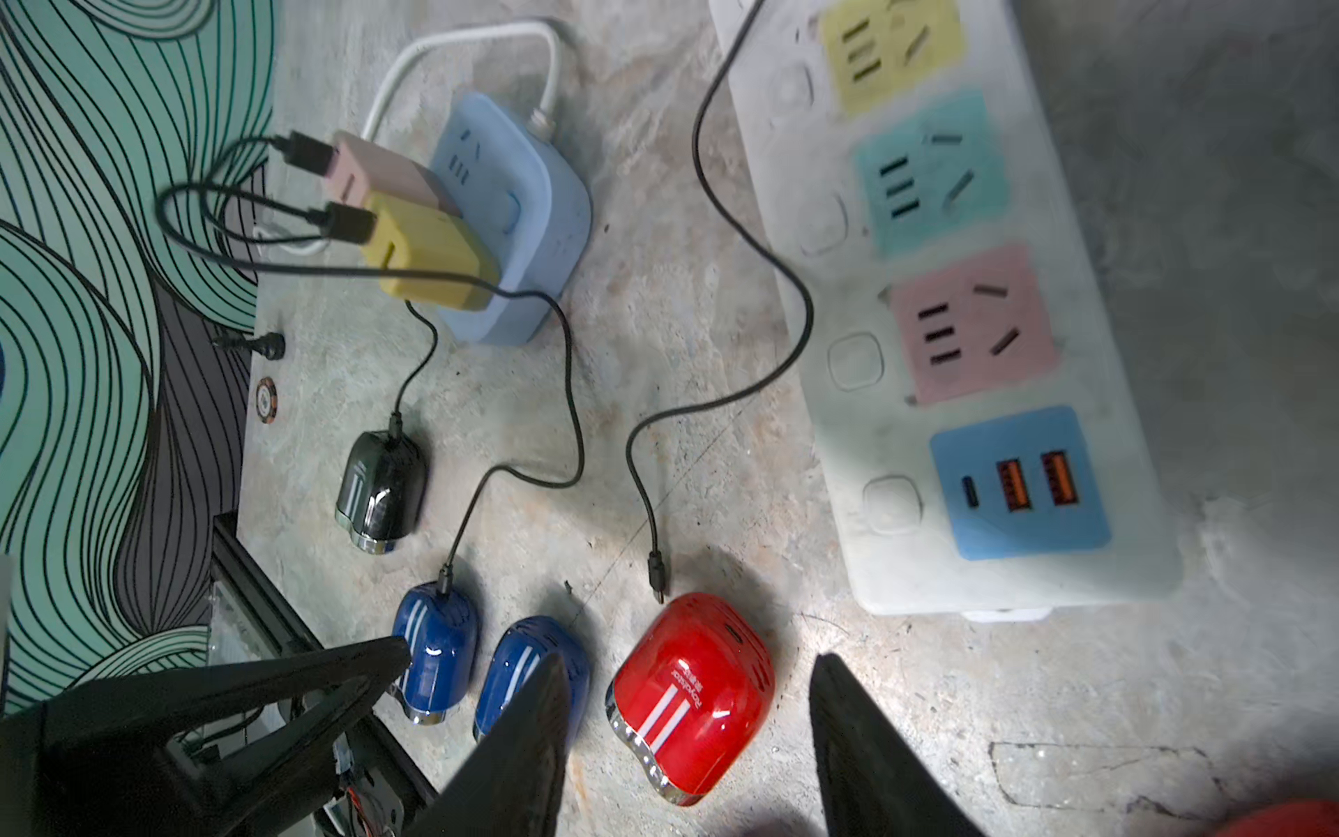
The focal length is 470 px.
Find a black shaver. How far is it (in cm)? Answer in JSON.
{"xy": [380, 490], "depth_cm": 29.2}
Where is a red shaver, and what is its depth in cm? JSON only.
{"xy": [691, 695], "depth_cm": 17.8}
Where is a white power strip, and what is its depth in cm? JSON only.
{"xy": [941, 327], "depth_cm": 13.2}
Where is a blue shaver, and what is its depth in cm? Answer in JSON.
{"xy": [435, 660], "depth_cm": 27.0}
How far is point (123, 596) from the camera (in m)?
0.465
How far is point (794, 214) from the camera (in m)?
0.152
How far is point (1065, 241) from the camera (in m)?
0.119
